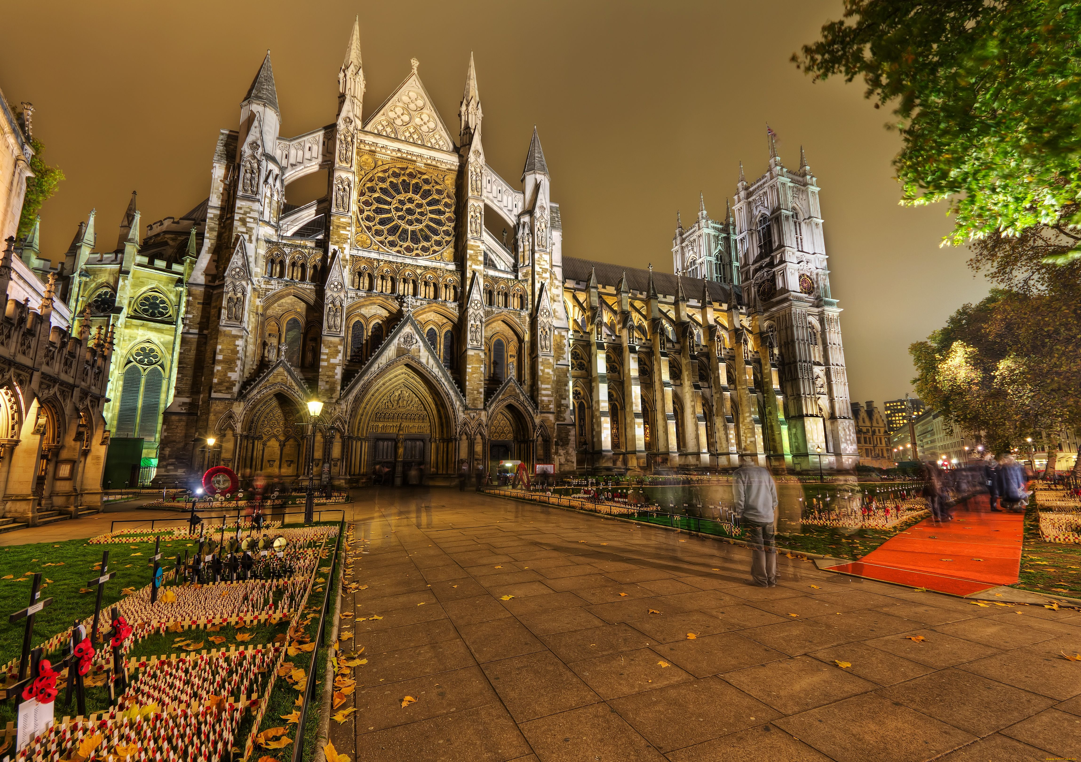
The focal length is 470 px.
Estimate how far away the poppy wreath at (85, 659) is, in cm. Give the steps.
Edges: (81, 640), (87, 673)
Real size ~ 20.9 cm
Size in the image = sqrt((87 - 81)**2 + (673 - 640)**2) = 34 px
Distance from the camera = focal length * real size / size in the image = 470 * 20.9 / 34 = 288.9 cm
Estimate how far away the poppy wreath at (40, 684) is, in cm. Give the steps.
Edges: (47, 659), (27, 700)
Real size ~ 23.4 cm
Size in the image = sqrt((47 - 27)**2 + (700 - 659)**2) = 46 px
Distance from the camera = focal length * real size / size in the image = 470 * 23.4 / 46 = 239.1 cm
